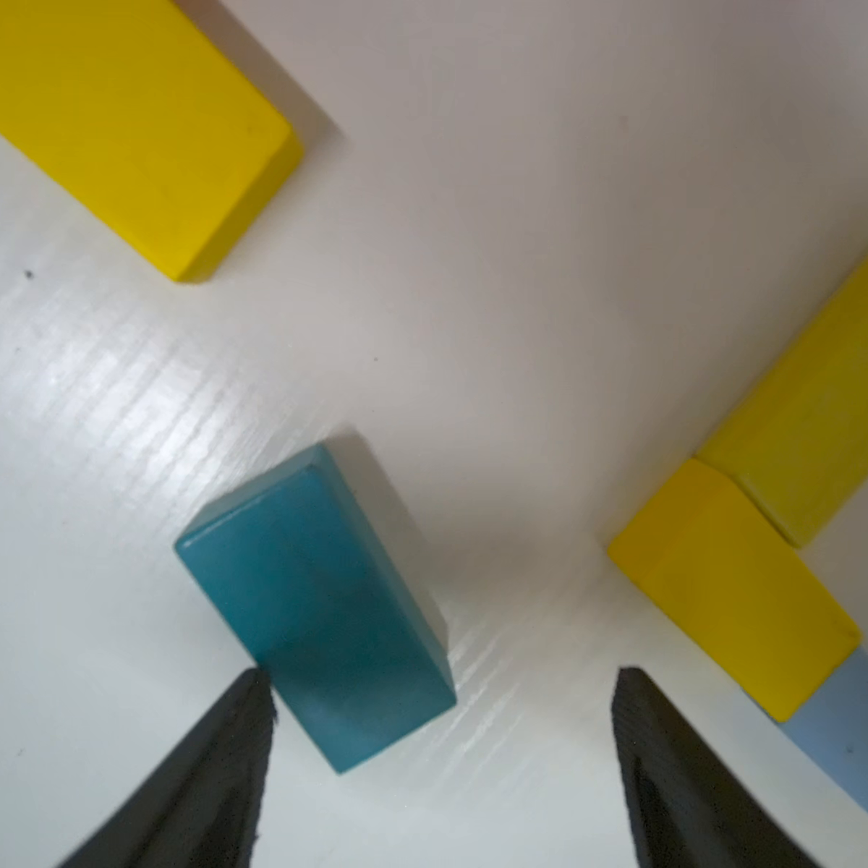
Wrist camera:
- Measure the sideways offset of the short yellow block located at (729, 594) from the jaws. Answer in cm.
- About 6.6 cm to the right, I think.
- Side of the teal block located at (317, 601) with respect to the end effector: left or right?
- Left, no doubt.
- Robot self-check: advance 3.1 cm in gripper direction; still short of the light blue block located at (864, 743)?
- Nope.
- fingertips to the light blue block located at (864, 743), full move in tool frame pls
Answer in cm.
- You'd move 11.5 cm to the right, 4.1 cm down and 2.0 cm forward.
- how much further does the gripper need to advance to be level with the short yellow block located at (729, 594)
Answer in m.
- 0.021 m.
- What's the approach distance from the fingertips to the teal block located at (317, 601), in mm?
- About 7 mm along the axis.
